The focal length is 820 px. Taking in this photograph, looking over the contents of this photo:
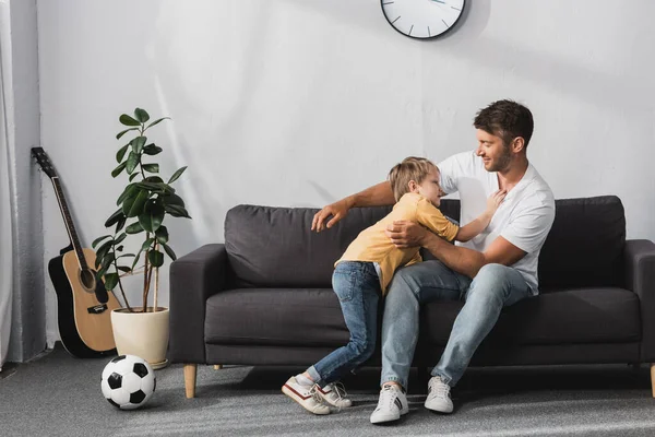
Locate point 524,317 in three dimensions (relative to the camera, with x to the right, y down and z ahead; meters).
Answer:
(0.68, 0.34, 2.82)

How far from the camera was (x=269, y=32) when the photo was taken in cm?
392

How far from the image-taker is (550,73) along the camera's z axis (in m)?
3.82

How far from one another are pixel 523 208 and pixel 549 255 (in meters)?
0.47

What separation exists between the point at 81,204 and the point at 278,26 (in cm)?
130

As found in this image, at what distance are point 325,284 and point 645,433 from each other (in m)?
1.35

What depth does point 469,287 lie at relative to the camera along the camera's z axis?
2826 millimetres

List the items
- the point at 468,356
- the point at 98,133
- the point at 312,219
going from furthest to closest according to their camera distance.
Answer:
the point at 98,133, the point at 312,219, the point at 468,356

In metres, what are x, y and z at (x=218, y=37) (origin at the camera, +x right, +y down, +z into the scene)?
(-0.52, -0.87, 3.94)

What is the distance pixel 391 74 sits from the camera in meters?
3.88

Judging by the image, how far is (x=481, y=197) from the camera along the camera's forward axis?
308 cm

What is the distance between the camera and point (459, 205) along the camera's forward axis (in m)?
3.43

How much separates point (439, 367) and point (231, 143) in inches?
67.4

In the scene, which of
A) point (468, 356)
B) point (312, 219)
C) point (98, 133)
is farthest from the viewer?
point (98, 133)

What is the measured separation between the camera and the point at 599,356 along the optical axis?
2.84m

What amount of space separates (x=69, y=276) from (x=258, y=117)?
115 cm

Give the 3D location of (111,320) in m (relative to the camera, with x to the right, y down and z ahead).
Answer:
(-0.94, 0.45, 3.59)

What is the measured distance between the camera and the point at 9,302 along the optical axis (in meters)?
3.62

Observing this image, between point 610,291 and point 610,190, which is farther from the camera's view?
point 610,190

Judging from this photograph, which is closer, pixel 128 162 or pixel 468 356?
pixel 468 356

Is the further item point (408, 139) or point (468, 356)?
point (408, 139)

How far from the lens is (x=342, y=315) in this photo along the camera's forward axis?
2859 millimetres

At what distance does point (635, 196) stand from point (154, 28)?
241cm
